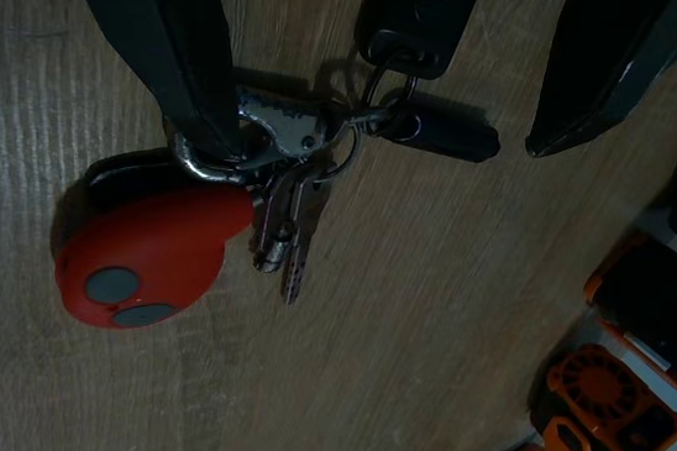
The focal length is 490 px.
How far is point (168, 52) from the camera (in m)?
0.071
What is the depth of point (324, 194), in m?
0.156
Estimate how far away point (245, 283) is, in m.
0.162
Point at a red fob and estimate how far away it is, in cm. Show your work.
Location: (142, 260)
Edge pixels: (60, 289), (244, 228)
Span in pixels = sqrt((244 - 60)^2 + (289 - 228)^2) = 194 px
Physical span: about 4.5 cm
Distance from the camera = focal length * physical span / span in pixels = 490 * 4.5 / 194 = 11.4 cm
